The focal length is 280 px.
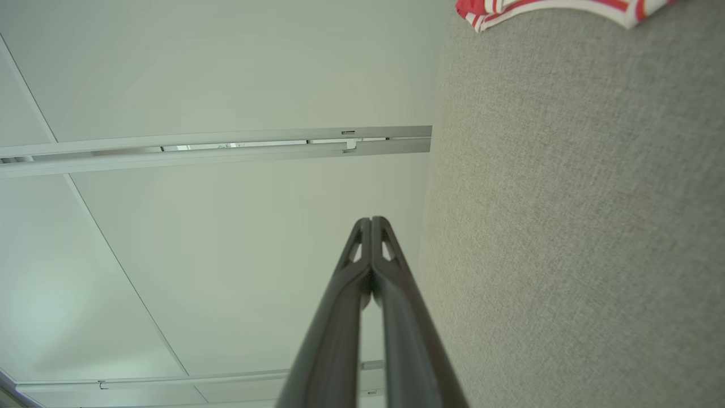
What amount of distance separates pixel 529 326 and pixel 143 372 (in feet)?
5.26

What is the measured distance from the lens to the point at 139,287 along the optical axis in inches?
37.73

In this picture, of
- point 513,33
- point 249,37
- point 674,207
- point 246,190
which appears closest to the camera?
point 674,207

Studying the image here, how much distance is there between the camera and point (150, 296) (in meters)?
0.98

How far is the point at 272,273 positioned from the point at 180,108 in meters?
0.57

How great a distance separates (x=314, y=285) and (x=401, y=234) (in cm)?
36.7

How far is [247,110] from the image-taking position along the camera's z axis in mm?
709

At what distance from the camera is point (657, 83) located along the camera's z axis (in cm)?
10.9

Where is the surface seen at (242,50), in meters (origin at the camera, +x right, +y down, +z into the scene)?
(-0.282, -0.358, 0.641)

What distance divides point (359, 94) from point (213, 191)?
1.629 feet

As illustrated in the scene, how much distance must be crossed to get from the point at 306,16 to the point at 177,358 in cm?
136.8

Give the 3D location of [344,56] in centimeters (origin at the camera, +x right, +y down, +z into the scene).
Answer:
(-4.3, -34.8, 65.6)

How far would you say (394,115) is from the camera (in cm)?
73.1

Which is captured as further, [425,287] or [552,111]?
[425,287]

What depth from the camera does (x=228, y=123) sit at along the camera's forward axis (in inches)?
28.50

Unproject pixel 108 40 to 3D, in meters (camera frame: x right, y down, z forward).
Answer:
(-0.593, -0.381, 0.617)

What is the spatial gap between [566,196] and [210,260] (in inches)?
39.35

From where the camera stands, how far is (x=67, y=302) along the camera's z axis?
37.76 inches

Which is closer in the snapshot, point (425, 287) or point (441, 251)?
point (441, 251)

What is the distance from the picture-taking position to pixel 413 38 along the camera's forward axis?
2.114 ft

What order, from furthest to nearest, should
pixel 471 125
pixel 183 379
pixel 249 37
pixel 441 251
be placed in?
pixel 183 379, pixel 249 37, pixel 441 251, pixel 471 125

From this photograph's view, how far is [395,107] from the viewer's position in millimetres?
721

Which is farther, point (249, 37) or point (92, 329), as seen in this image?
point (92, 329)
